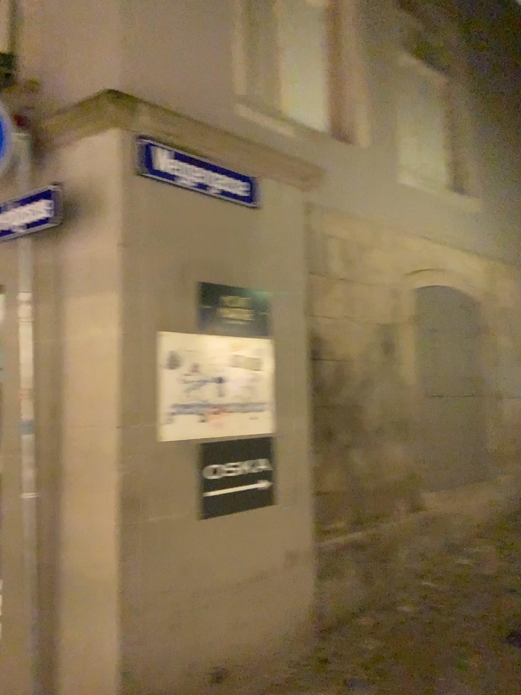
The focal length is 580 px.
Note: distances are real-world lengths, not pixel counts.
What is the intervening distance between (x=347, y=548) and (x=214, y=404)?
153 cm

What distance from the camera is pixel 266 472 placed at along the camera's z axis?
337 cm

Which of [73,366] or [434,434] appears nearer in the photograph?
[73,366]

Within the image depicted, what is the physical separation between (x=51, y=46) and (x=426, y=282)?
127 inches

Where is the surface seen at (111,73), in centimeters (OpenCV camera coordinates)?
(-85, -153, 334)

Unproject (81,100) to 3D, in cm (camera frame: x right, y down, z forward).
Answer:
(-102, -138, 333)

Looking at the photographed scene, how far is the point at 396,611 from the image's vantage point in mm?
3816

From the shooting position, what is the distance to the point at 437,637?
3.51 metres

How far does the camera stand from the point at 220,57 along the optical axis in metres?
3.50

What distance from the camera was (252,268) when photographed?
3.45 metres

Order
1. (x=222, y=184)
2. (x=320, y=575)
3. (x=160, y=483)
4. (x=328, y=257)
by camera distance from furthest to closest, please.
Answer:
1. (x=328, y=257)
2. (x=320, y=575)
3. (x=222, y=184)
4. (x=160, y=483)

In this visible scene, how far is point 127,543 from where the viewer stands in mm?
2783

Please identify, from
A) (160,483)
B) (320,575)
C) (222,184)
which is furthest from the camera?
(320,575)

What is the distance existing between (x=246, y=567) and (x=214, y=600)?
259 mm

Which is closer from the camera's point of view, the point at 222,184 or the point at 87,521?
the point at 87,521

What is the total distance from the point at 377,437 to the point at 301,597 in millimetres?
1289

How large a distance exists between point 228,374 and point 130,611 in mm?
1275

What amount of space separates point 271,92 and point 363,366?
2047 millimetres

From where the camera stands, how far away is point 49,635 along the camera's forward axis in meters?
3.20

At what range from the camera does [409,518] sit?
441 centimetres

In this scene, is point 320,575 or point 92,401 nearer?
point 92,401

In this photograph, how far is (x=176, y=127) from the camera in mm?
3107

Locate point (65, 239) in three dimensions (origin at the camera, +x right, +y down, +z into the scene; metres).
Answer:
(-1.07, -0.56, 3.20)
